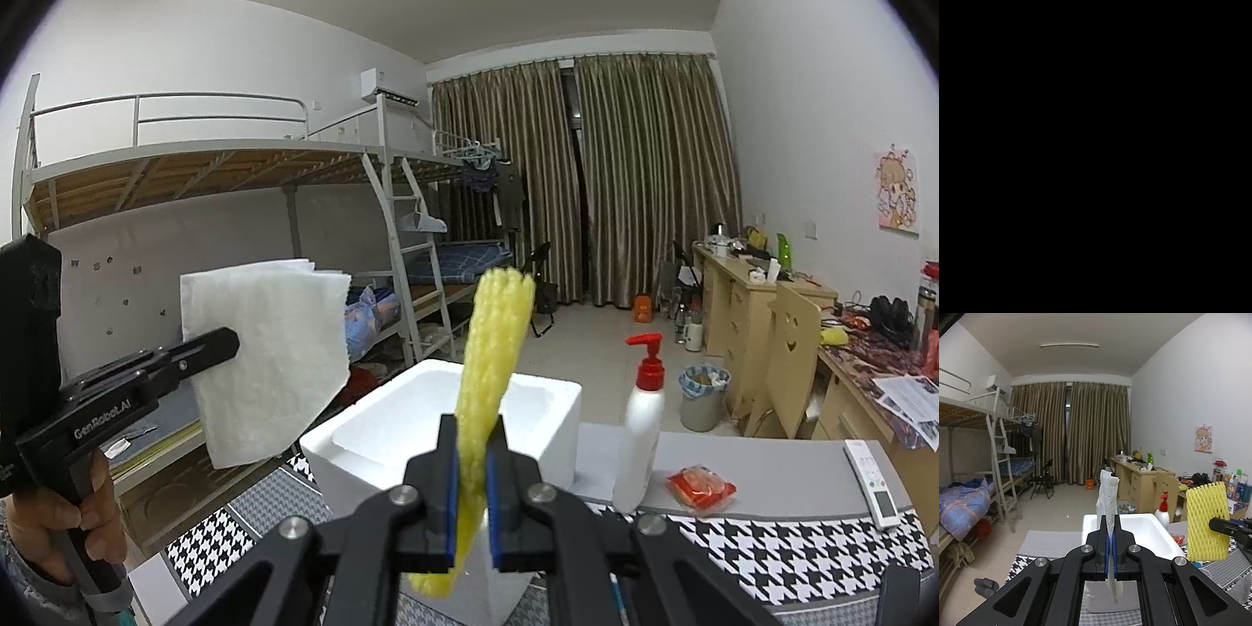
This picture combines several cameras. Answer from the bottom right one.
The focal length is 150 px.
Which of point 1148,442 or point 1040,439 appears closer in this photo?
point 1148,442

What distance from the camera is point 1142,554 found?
66mm

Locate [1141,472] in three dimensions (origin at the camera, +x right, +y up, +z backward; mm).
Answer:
(590, -29, -1831)

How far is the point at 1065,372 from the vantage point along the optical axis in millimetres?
3375

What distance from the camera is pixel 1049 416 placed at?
3.509 m

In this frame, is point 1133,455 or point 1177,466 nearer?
point 1177,466

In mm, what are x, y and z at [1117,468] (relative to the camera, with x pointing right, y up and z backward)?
(451, 18, -2997)

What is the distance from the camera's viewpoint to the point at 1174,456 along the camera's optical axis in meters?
1.931

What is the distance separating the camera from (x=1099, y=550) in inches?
2.93

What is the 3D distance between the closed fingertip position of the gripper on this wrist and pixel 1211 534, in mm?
149

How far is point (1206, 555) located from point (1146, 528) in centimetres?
19.5

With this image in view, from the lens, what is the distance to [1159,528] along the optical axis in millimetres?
275

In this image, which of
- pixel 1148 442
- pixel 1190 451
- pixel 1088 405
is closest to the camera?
pixel 1190 451

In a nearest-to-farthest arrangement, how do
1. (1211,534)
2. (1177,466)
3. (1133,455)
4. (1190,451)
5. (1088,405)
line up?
(1211,534)
(1190,451)
(1177,466)
(1133,455)
(1088,405)

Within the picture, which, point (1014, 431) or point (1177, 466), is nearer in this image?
point (1177, 466)

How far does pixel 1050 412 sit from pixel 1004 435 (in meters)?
2.050

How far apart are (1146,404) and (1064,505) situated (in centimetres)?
261.4

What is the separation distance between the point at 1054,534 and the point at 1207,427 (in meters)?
1.751

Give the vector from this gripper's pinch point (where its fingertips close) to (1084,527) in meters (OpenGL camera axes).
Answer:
(-0.035, -0.072, -0.161)

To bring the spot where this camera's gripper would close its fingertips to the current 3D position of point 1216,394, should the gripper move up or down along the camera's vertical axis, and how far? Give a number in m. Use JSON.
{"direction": "up", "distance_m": 0.897}

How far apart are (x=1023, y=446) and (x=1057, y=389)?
1702 millimetres

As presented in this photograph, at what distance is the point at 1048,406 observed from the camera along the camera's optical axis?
11.330ft

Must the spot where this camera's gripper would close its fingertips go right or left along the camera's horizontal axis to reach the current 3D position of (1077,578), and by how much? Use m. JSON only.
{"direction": "left", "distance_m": 0.021}

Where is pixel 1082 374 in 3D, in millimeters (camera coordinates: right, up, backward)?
(-406, 2592, -3418)

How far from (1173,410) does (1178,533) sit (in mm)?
2033

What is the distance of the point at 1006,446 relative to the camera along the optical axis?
5.558 feet

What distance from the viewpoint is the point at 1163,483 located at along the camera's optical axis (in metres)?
1.258
